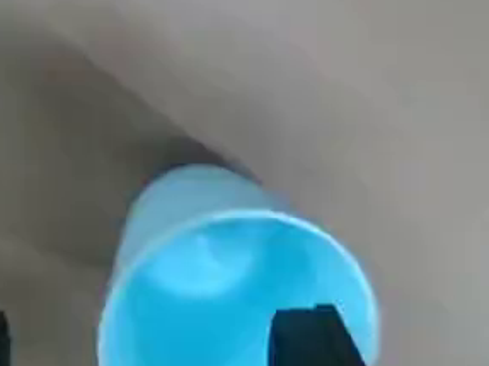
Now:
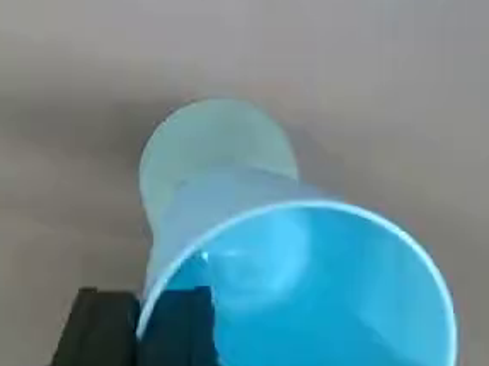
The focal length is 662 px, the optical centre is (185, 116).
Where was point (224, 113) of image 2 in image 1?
out of view
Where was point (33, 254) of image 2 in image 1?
out of view
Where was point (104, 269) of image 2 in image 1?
out of view
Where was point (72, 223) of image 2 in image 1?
out of view
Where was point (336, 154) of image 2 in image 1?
out of view
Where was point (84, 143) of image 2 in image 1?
out of view
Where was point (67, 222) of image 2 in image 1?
out of view
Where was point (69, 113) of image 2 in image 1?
out of view
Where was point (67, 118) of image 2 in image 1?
out of view
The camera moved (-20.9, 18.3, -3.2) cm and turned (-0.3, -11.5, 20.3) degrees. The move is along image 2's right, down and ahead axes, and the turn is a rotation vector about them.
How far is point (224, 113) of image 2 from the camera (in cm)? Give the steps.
Match in image 1: out of view, so can't triangulate
Depth by eye ≈ 31.3 cm
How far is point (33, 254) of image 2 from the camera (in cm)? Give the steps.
Match in image 1: out of view, so can't triangulate
Depth by eye ≈ 33.0 cm
